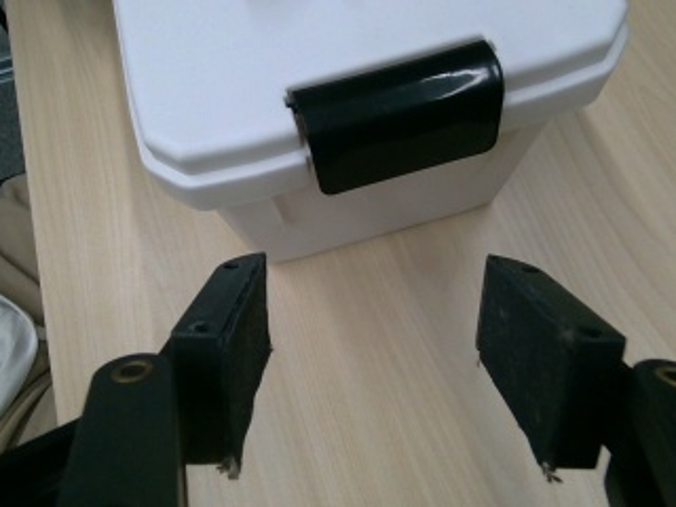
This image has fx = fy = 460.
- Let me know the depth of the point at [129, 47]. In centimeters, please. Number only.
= 16.6
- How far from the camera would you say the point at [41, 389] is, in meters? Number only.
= 0.369
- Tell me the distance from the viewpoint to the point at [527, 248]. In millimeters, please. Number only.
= 283
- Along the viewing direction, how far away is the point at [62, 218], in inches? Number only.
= 12.2
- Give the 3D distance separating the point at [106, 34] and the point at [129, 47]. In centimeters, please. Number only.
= 24.2
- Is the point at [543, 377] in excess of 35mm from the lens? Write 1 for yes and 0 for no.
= 1
